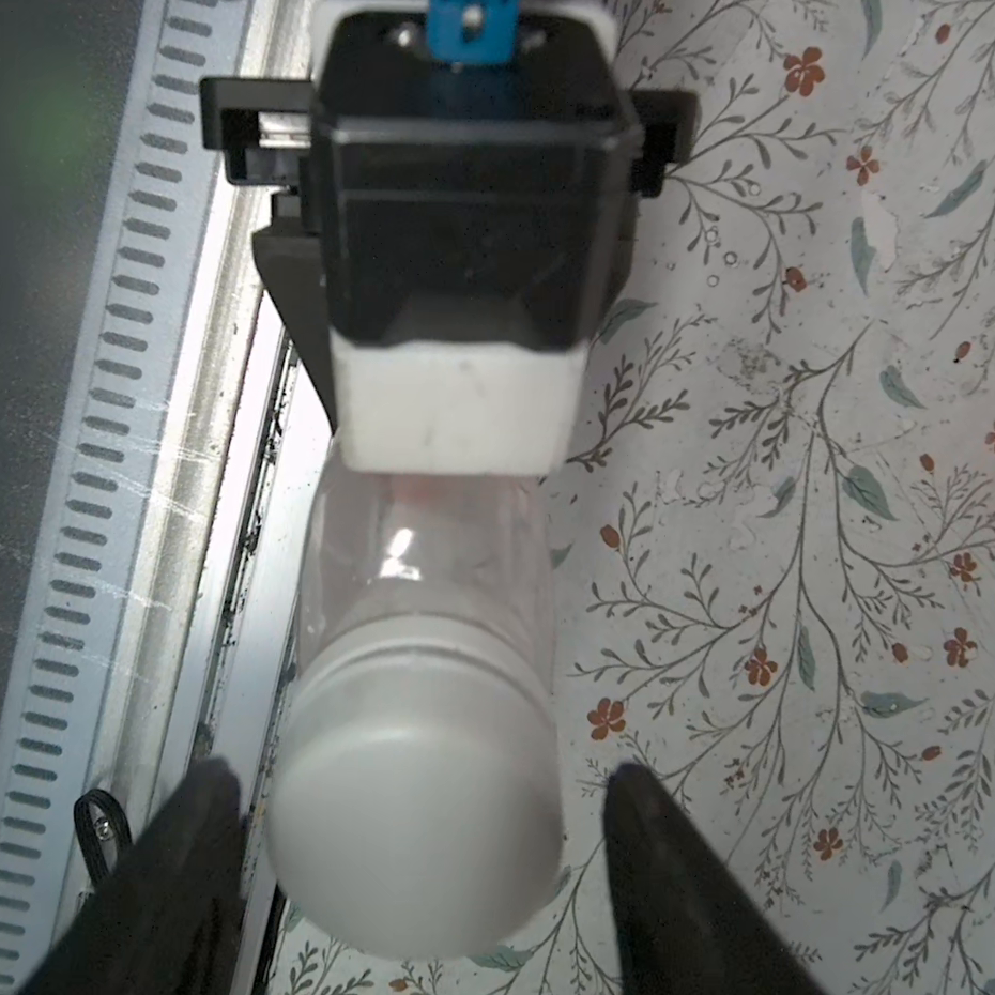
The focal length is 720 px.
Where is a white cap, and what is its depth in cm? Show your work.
Location: (411, 802)
Edges: (270, 787), (560, 787)
Size in pixels = 560 - 270 = 290 px
True size ≈ 3.6 cm
Depth = focal length × true size / size in pixels = 720 × 3.6 / 290 = 8.9 cm
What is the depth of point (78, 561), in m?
0.304
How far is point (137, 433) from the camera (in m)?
0.302
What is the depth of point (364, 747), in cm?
8.5
